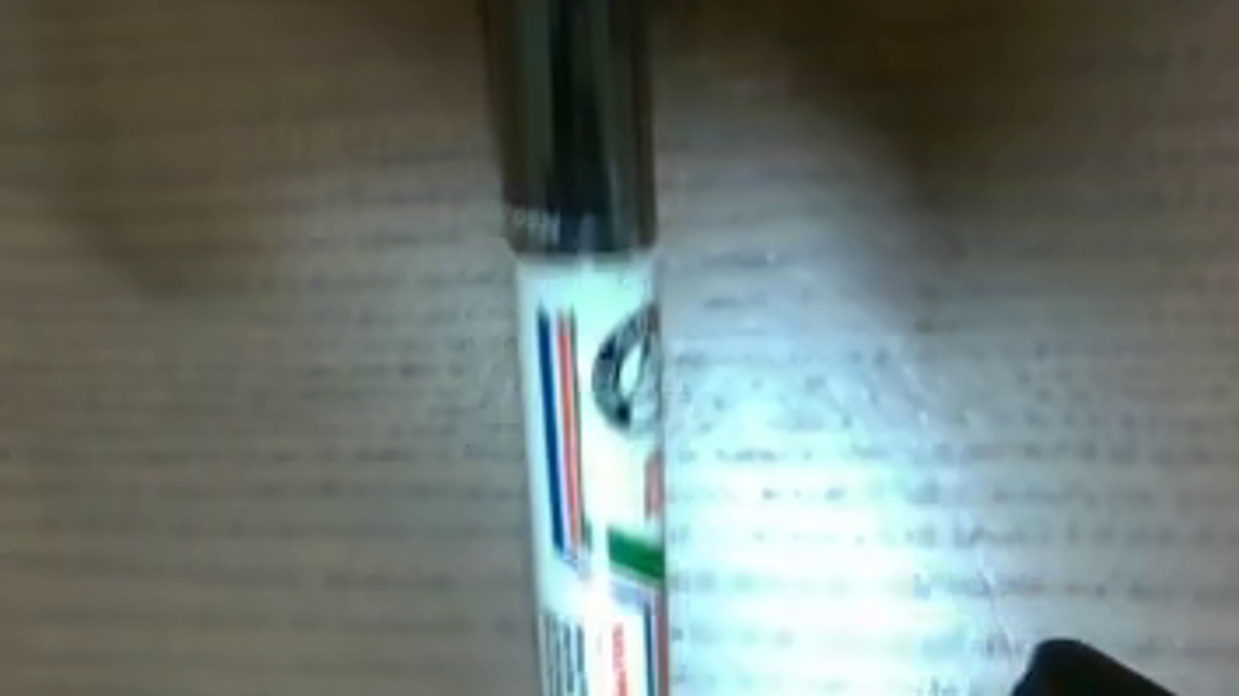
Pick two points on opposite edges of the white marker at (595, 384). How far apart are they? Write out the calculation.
Physical size ≈ 1.3 cm
Opposite edges: (524, 388), (660, 381)
Apparent size = √((660 - 524)² + (388 - 381)²) = 136 px
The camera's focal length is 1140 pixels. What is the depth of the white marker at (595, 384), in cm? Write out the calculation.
Distance = focal length · physical size / apparent size = 1140 · 1.3 / 136 = 10.9 cm
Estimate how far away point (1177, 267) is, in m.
0.114
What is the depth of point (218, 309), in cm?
13.0
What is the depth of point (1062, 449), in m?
0.123
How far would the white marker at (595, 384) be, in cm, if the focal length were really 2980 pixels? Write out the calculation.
Distance = focal length · physical size / apparent size = 2980 · 1.3 / 136 = 28.5 cm
